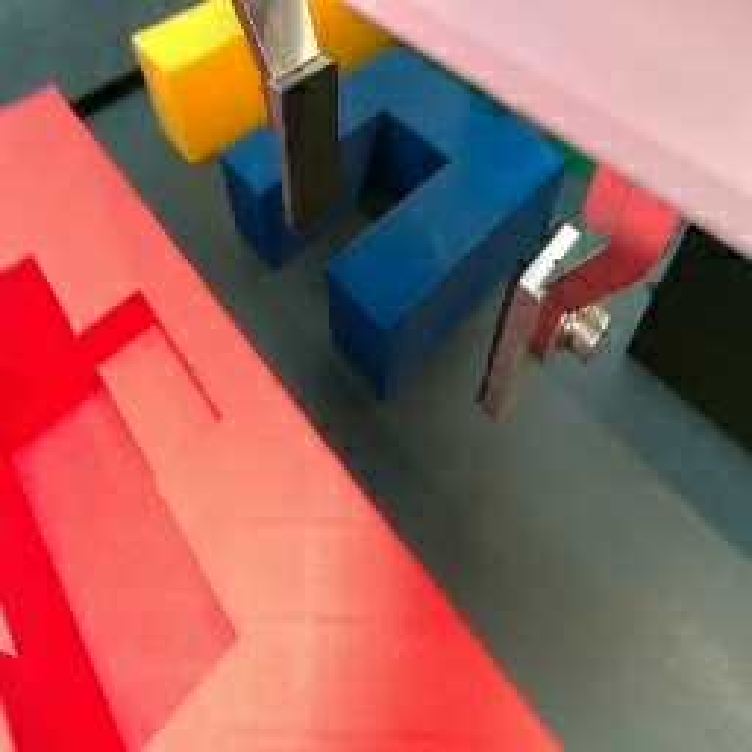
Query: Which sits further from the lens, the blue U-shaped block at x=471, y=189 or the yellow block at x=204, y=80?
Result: the yellow block
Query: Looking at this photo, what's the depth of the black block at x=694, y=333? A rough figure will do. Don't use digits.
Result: fifteen centimetres
